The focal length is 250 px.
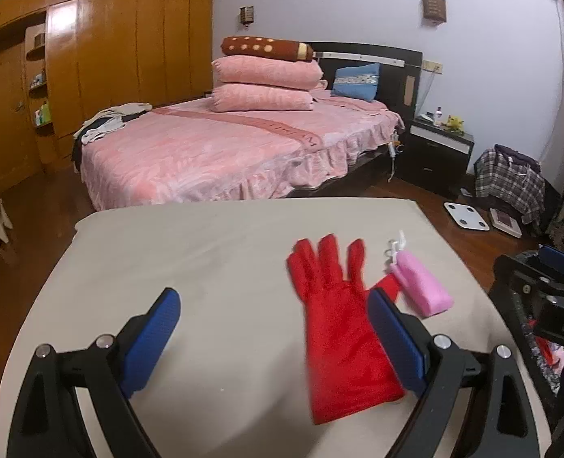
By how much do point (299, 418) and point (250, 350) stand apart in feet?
0.24

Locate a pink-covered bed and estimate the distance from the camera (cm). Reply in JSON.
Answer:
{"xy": [232, 149], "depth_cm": 77.7}

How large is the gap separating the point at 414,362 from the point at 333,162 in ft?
3.54

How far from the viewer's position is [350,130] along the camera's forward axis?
1161 mm

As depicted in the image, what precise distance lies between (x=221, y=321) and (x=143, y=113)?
193.2cm

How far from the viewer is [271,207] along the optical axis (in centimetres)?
38.1

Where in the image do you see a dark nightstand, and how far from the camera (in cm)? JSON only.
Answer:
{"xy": [439, 149], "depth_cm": 143.0}

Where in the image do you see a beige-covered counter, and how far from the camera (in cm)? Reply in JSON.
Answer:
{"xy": [212, 242], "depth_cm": 30.9}

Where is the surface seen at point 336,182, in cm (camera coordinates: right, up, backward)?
(24.7, 21.2, -110.3)

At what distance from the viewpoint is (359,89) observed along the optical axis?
5.445ft

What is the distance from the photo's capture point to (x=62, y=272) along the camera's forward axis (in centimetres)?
23.9

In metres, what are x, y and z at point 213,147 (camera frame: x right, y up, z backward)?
(-0.230, 0.274, -0.785)

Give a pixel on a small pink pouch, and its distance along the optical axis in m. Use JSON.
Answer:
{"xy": [423, 283], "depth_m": 0.227}

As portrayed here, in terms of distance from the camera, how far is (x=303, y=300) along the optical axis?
0.24m

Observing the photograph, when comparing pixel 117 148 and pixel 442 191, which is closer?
pixel 117 148

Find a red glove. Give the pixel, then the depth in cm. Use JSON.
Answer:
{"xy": [337, 324], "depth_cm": 21.2}

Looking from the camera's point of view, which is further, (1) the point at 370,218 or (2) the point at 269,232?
(1) the point at 370,218

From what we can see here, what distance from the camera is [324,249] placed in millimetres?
291

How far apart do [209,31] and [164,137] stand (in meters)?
3.09

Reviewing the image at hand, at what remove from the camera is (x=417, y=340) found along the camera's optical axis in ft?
0.23

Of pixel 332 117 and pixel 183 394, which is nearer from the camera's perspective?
pixel 183 394

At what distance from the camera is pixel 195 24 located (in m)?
2.45
